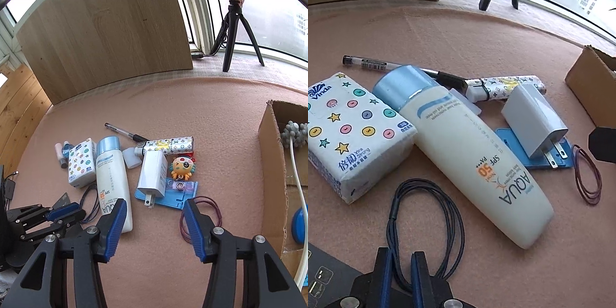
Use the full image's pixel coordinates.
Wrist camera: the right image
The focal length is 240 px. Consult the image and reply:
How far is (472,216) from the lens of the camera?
0.145 meters

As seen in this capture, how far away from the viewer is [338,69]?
180mm

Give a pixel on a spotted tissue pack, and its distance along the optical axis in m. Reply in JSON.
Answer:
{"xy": [340, 128], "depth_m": 0.115}

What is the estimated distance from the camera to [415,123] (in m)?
0.142

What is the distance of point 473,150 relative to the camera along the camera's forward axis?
140mm

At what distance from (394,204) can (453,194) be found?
38 mm

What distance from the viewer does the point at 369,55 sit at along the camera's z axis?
0.202 meters

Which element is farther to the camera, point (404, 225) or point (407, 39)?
point (407, 39)

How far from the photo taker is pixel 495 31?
0.319 meters

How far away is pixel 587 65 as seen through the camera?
261mm

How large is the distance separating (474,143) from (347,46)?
6.45 inches

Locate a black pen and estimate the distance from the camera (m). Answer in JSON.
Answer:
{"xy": [376, 63], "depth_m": 0.187}

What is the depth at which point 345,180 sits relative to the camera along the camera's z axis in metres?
0.103

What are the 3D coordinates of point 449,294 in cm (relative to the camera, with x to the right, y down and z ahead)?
(-0.2, 5.2, 8.1)

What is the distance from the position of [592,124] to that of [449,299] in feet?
0.893

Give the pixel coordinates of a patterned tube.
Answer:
(510, 83)

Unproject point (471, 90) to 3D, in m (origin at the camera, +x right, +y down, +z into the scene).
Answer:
(0.009, -0.049, 0.187)

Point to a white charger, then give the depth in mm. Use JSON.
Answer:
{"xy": [534, 121], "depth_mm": 169}

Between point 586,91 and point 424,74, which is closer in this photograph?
point 424,74

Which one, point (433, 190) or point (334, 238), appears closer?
point (334, 238)

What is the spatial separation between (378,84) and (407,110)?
30 mm

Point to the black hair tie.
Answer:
[419,183]

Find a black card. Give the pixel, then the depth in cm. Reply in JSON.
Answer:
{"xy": [308, 283], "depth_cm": 9.0}
